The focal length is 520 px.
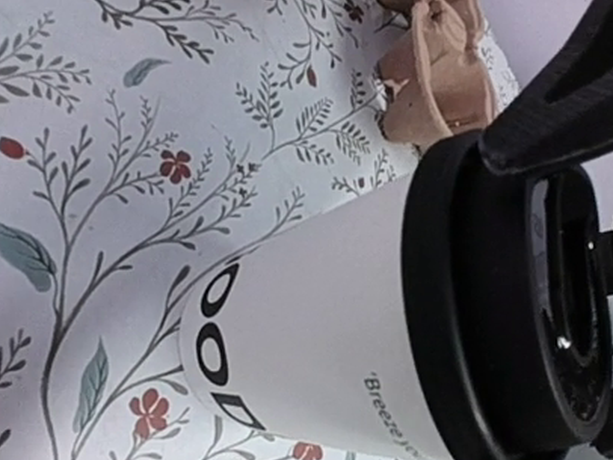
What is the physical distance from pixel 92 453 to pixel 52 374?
2.7cm

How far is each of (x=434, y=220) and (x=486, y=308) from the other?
19mm

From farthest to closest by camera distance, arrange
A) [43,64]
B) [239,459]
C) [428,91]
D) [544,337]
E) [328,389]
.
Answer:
[428,91]
[239,459]
[43,64]
[328,389]
[544,337]

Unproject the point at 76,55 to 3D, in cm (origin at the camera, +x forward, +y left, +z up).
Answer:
(16.4, 8.3, 6.1)

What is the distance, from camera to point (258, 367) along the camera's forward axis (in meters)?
0.132

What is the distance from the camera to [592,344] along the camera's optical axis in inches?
4.36

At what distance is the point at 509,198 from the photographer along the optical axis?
0.092 m

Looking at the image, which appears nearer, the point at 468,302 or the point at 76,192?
the point at 468,302

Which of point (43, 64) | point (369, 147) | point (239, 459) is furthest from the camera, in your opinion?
point (369, 147)

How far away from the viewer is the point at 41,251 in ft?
0.470

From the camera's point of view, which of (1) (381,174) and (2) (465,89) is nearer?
(1) (381,174)

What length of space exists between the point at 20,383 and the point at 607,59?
6.70 inches

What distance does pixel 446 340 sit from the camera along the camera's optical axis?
85mm

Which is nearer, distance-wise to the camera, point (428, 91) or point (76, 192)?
point (76, 192)

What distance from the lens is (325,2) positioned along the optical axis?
28.2 centimetres

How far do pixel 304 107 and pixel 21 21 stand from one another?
13.8 cm

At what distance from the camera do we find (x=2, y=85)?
5.59 inches

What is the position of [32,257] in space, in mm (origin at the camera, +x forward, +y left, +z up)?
(141, 83, -8)

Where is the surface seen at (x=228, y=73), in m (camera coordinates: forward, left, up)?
(0.216, 0.035, 0.068)

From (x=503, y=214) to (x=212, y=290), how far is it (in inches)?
3.99

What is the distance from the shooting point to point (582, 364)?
0.335ft

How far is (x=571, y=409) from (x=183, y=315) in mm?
127

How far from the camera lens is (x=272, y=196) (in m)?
0.219
